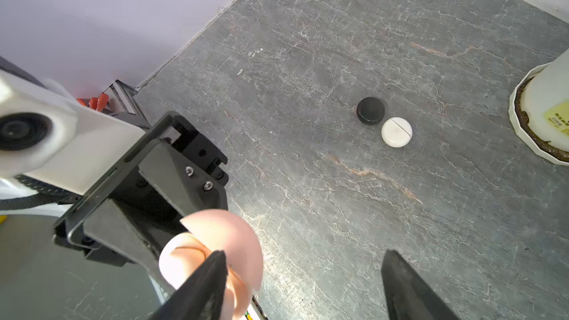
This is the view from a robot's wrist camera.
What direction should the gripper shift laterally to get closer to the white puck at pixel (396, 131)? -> right
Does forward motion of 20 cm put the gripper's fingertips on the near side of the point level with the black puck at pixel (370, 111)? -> yes
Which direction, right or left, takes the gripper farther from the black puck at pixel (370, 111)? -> left
